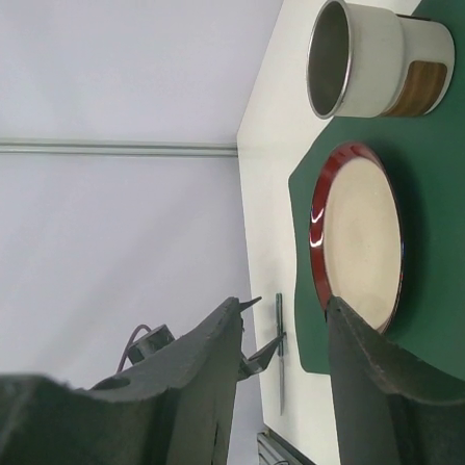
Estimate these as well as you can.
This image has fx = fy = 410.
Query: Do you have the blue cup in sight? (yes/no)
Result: no
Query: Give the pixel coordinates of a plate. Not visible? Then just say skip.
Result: (360, 244)
